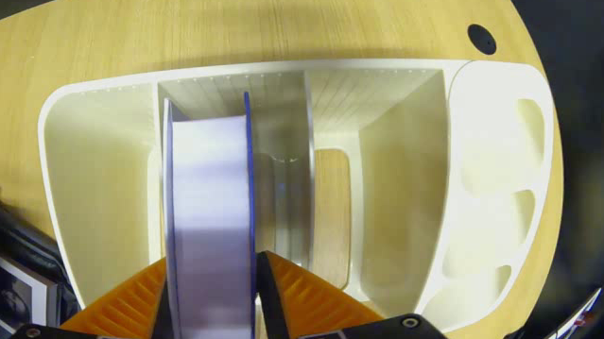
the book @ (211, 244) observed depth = 4.8 inches
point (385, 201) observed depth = 11.1 inches
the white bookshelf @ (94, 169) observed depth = 8.0 inches
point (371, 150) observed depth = 12.1 inches
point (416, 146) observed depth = 8.4 inches
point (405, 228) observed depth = 9.1 inches
